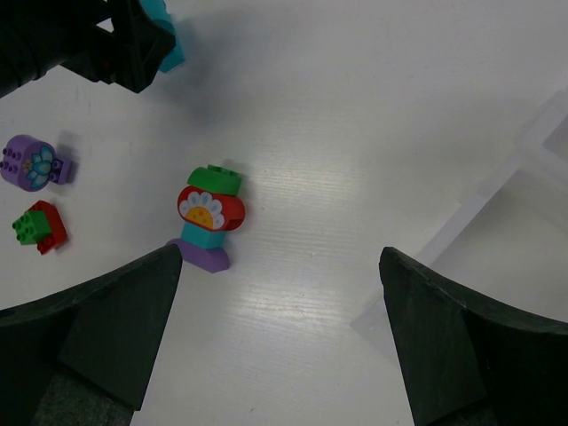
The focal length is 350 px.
Input: Does nudging the small purple brick @ <214, 261> on its left side, as the camera sees it, move it closer or farther, relative to the green brick @ <32, 228>?
Output: Farther
Input: After a horizontal flip (left swapped with right), which half of the image would the green brick @ <32, 228> be in, right or left?
Output: Right
